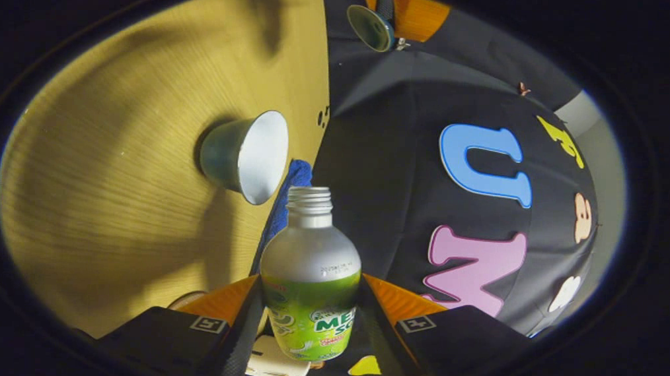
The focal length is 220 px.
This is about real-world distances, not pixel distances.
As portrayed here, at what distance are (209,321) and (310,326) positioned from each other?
0.068 metres

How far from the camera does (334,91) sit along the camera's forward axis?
0.506 m

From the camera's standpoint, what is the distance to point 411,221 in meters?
0.421

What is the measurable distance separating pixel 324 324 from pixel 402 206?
0.364 metres

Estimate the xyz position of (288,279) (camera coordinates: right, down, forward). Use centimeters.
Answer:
(-2.5, 5.7, 10.4)

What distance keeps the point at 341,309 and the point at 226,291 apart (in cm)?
7.2

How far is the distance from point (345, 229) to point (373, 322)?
36.4 cm

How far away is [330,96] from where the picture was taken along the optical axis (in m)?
0.516

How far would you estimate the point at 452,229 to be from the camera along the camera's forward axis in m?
0.392

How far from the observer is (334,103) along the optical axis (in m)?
0.523

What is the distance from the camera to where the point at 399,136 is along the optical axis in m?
0.476

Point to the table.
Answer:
(105,188)

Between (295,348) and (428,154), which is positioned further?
(428,154)

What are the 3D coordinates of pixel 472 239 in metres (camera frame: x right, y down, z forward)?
(0.302, 0.119, 0.373)

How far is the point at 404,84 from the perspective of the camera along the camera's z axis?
0.429 metres

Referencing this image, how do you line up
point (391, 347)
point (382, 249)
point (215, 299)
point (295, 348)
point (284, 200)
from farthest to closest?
point (382, 249) > point (284, 200) > point (295, 348) > point (215, 299) > point (391, 347)

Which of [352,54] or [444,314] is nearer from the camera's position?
[444,314]

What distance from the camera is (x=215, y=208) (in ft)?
0.528
